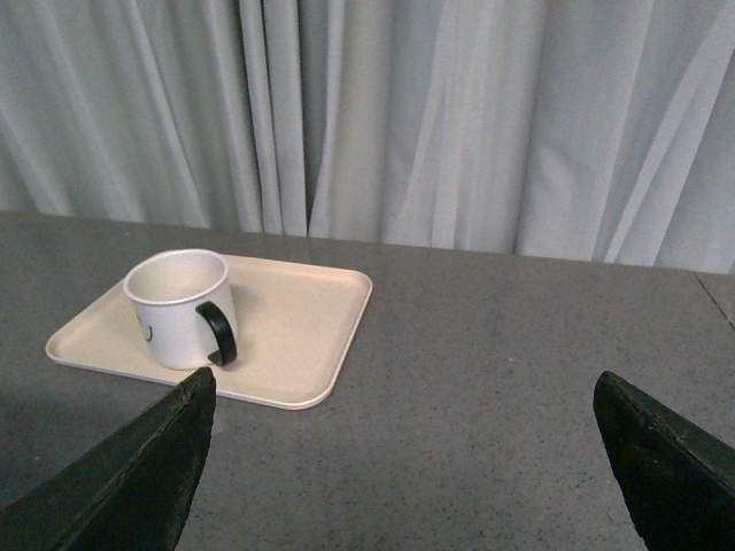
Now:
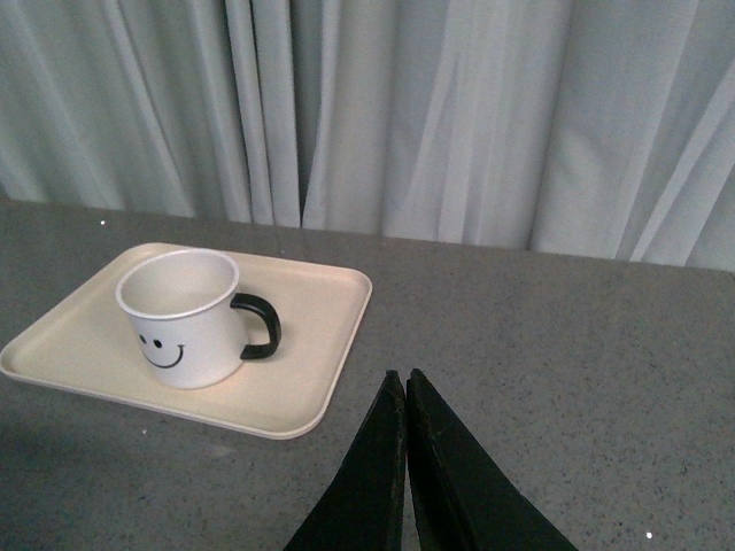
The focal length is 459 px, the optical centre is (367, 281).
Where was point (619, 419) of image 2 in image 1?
[588, 392]
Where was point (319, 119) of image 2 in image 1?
[324, 139]
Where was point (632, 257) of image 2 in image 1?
[605, 259]
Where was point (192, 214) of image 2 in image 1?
[208, 225]
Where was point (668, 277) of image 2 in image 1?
[638, 276]
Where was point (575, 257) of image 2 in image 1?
[556, 260]
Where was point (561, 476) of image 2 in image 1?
[535, 437]
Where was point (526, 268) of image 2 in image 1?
[511, 269]
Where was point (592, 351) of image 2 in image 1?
[566, 338]
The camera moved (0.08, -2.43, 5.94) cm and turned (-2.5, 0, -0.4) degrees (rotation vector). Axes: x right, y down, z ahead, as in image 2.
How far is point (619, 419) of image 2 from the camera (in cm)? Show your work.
In image 1: (588, 392)
Lens distortion: small
Without the rotation = (588, 392) rotated by (2.5, 0, 0.4) degrees = (585, 373)
Shift in y = 373 - 419 = -46 px
Pixels from centre = 373 - 281 = 92 px
Depth = (focal length * move down - pixels from centre * move ahead) / shift = (459 * (-2.43) - 92 * 5.94) / (-46) = (-1115.37 - 546.48) / (-46) = -1661.85 / (-46) = 36.1 cm
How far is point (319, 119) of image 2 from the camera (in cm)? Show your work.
In image 1: (324, 139)
Lens distortion: small
Without the rotation = (324, 139) rotated by (2.5, 0, 0.4) degrees = (324, 116)
Shift in x = 324 - 319 = 5 px, too small to triangulate
Depth ~ 52.7 cm
